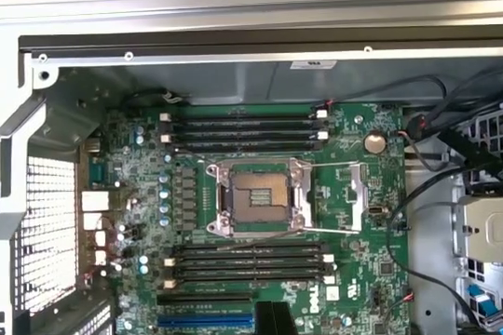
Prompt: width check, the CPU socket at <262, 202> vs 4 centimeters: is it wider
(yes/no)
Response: yes

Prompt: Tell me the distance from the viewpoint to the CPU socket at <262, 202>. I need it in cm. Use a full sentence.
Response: The depth of the CPU socket at <262, 202> is 35.7 centimeters.

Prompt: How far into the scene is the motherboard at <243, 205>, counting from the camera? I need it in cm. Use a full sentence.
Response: In this image, the depth of the motherboard at <243, 205> is roughly 35.5 centimeters.

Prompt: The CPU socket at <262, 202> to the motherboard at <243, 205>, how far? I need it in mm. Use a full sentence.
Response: As the crow flies, the CPU socket at <262, 202> to the motherboard at <243, 205> is 18 millimeters.

